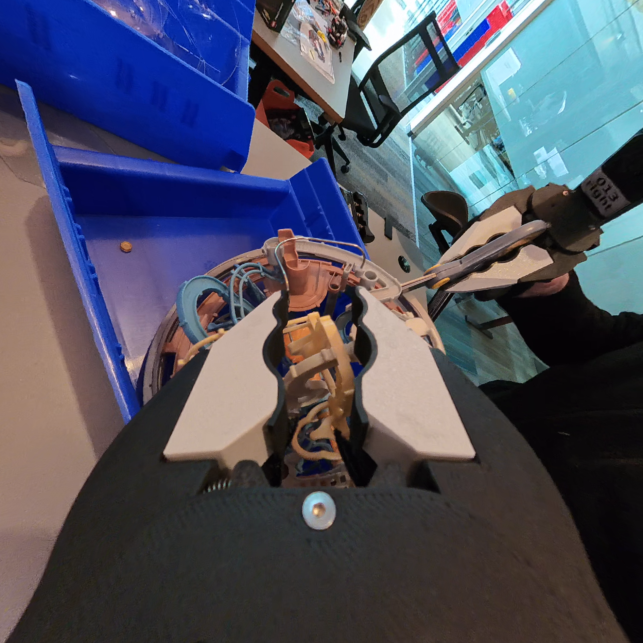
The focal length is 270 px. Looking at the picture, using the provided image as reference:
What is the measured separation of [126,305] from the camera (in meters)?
0.215

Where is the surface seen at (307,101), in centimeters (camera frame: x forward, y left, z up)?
(237.4, 12.3, 191.7)

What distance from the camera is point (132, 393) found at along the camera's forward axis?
5.56 inches

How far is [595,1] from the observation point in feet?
7.157

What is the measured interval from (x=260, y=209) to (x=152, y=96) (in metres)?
0.124

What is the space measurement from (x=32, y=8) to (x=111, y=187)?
10.3 centimetres

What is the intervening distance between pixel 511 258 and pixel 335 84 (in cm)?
154.9

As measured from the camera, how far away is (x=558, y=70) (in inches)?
87.85

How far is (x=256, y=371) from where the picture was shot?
0.084 meters

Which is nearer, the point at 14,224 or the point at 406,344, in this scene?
the point at 406,344

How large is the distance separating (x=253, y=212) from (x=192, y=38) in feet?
0.640

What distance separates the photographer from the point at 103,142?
246 millimetres

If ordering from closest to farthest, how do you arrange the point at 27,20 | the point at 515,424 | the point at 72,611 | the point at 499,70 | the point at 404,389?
the point at 72,611 < the point at 404,389 < the point at 27,20 < the point at 515,424 < the point at 499,70

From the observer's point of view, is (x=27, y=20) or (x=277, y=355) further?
(x=27, y=20)

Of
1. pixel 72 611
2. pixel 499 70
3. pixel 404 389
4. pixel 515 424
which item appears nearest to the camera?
pixel 72 611

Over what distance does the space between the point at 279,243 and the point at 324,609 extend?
0.644 feet

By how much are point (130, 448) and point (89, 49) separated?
0.279 meters

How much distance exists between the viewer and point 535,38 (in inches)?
99.72

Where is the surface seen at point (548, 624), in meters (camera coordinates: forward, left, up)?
(0.038, -0.031, -0.042)

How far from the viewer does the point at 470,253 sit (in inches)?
9.54

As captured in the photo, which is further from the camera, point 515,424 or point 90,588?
point 515,424

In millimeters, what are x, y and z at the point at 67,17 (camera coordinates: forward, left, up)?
(173, 162, 194)

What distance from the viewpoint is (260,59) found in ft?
3.792
